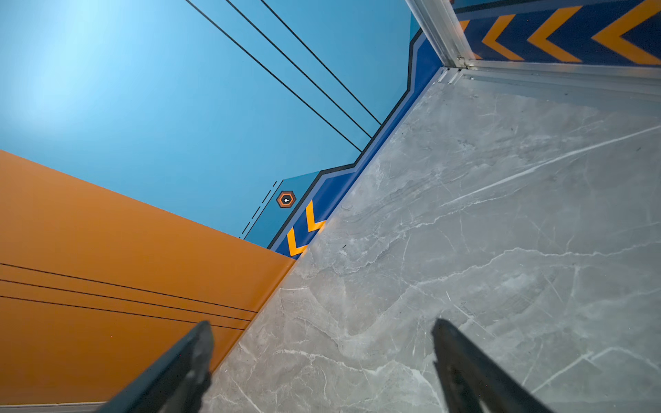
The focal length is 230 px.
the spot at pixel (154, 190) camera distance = 0.435 meters.
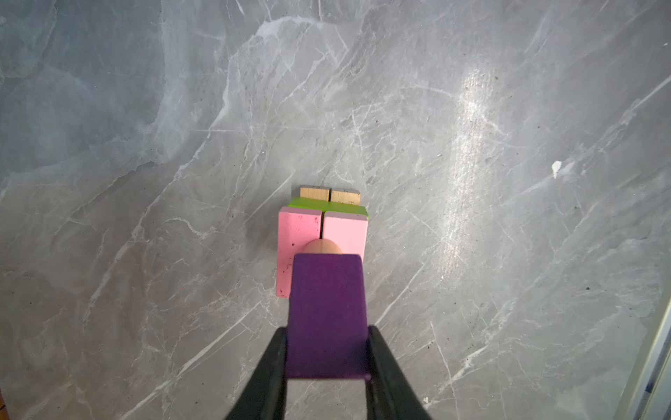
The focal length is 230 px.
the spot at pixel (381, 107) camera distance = 0.196 meters.
